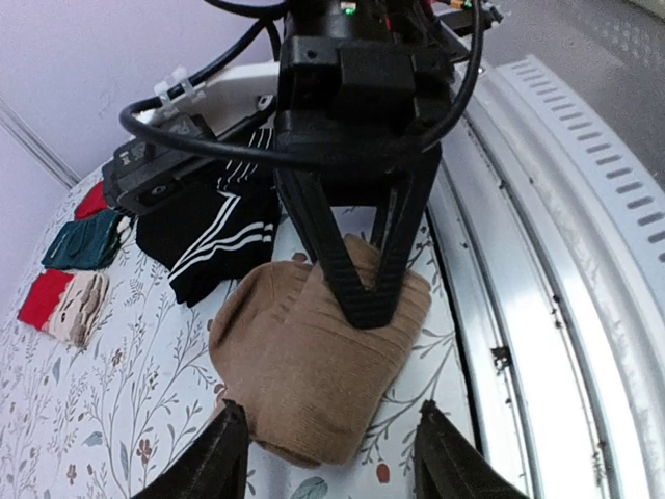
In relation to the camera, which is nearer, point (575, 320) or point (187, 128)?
point (575, 320)

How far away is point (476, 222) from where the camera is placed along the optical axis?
169 mm

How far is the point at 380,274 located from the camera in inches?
5.02

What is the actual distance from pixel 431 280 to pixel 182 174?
123 mm

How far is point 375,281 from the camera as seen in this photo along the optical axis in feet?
0.42

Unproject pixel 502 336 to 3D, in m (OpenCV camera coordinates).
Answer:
(0.073, 0.039, 0.134)

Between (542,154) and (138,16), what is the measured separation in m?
0.62

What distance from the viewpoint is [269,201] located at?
0.745 feet

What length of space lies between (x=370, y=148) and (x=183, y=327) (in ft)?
0.56

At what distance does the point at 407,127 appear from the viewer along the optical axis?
0.416 ft

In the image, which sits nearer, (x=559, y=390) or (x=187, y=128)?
(x=559, y=390)

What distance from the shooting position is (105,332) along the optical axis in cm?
25.6

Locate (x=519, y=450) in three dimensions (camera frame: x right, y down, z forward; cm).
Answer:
(7.0, 7.6, 10.3)

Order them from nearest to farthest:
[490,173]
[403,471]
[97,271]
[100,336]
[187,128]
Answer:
[403,471]
[187,128]
[490,173]
[100,336]
[97,271]

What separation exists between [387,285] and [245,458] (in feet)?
0.25

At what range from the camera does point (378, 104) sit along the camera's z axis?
120mm

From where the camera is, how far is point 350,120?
0.422 ft

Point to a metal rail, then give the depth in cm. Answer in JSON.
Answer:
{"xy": [551, 261], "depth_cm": 13.9}
